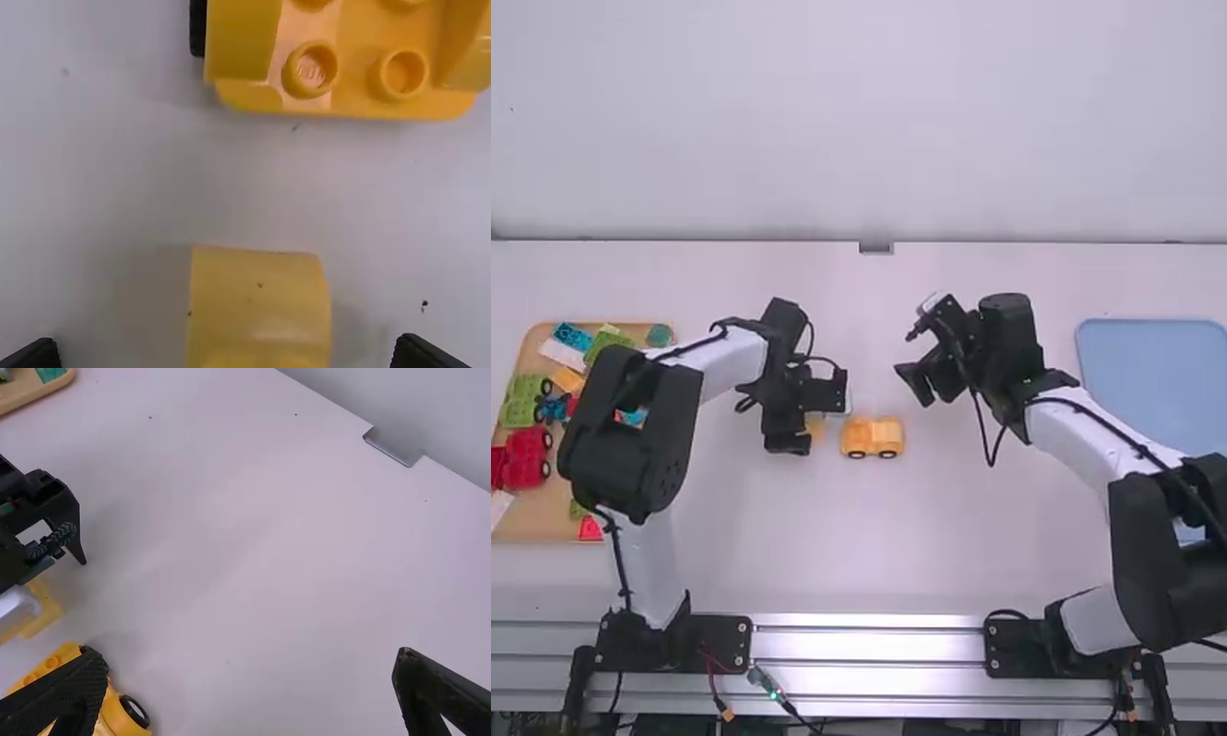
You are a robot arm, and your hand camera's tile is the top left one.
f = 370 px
What's the camera depth reading for the curved brick seen at 261,295 in cm? Return JSON.
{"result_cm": 8.1}

From the camera's perspective on the wrist, up or down to point at the curved brick seen at 261,295? Return JSON.
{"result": "up"}

left/right distance from the fingertips to the curved brick seen at 261,295
Use cm. Return JSON. Positive means right.
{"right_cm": 0.7}

